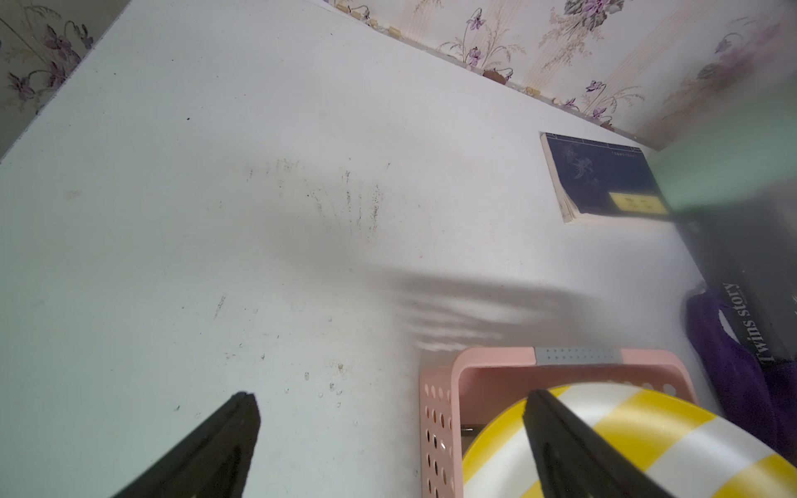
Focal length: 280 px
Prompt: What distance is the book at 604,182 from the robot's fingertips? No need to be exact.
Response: 44 centimeters

